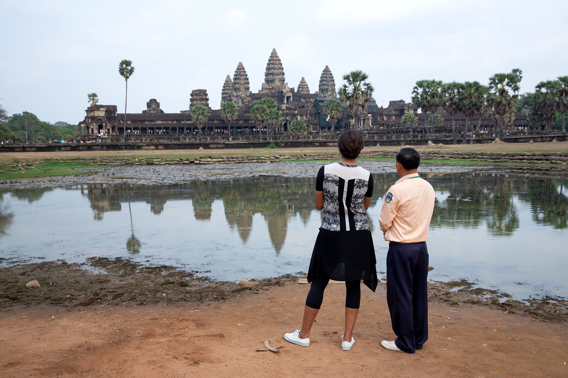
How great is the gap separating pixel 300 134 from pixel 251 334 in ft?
188

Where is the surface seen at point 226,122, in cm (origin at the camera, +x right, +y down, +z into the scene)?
(-973, -1140, 7175)

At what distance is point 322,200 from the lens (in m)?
3.45

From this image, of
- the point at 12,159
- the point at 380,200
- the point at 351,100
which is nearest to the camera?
the point at 380,200

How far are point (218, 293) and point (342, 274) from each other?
2112 mm

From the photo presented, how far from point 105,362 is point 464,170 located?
2300cm

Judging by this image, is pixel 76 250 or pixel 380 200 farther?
pixel 380 200

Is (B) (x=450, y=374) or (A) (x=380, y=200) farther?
(A) (x=380, y=200)

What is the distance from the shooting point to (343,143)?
3.35 m

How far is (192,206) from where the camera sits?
1151 cm

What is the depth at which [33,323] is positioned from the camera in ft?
13.0

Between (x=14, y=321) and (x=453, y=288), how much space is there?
469 cm

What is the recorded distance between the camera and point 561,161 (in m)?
23.5

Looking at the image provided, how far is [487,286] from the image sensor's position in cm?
507

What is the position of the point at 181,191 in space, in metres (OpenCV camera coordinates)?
(-3.65, 0.09, 15.06)

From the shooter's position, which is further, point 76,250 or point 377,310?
point 76,250

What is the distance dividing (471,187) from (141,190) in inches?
467

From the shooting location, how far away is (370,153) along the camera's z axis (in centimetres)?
3788

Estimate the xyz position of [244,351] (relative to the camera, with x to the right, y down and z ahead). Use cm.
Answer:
(-30, 124, 322)

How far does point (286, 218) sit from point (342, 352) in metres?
6.39

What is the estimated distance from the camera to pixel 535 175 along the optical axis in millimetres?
19188

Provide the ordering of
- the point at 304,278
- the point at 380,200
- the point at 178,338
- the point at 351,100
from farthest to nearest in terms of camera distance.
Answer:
the point at 351,100 > the point at 380,200 > the point at 304,278 > the point at 178,338

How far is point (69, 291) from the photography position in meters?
5.00
